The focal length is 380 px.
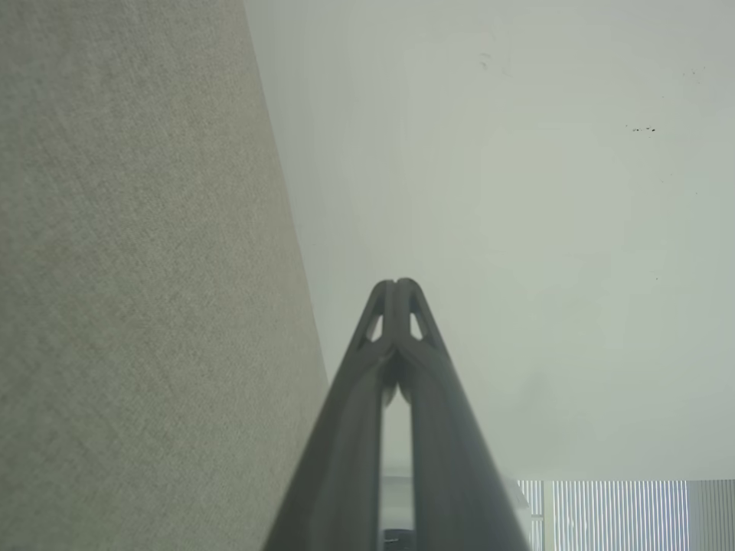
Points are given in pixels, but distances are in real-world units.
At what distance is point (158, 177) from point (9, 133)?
2.61 inches

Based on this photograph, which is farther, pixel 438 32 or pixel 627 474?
pixel 627 474

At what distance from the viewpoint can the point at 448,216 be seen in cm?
63.3

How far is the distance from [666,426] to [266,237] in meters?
1.09

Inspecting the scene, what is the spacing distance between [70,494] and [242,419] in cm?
12.4

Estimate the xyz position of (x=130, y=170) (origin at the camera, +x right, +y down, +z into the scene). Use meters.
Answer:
(-0.106, -0.048, 0.179)

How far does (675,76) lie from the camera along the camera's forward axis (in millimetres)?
449

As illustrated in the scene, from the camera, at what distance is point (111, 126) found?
0.17 m

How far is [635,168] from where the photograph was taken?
0.53 meters

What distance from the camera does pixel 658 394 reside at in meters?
0.83

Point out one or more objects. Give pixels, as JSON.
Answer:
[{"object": "ribbed panel", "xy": [614, 512]}]

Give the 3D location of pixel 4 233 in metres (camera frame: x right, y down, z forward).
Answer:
(-0.119, -0.014, 0.132)

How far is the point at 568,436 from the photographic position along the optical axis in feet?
3.16

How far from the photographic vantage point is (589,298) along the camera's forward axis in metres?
0.69

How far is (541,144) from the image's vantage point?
537mm

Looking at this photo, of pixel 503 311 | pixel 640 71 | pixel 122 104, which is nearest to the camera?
pixel 122 104

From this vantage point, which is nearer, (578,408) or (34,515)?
(34,515)

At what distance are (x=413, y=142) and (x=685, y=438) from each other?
1.03m
